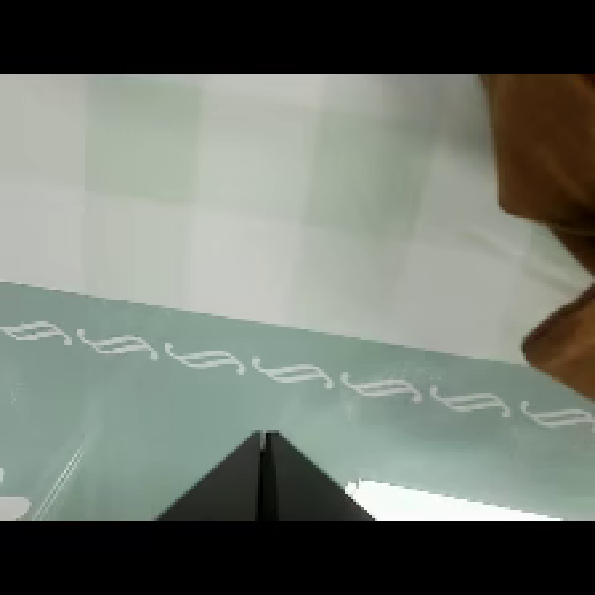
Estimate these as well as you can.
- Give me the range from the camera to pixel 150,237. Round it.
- Approximately 9 inches.
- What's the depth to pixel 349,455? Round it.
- Approximately 11 inches.
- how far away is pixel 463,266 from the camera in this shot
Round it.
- Approximately 9 inches.
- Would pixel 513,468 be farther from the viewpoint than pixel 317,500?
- Yes.
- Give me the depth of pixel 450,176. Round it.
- Approximately 9 inches.
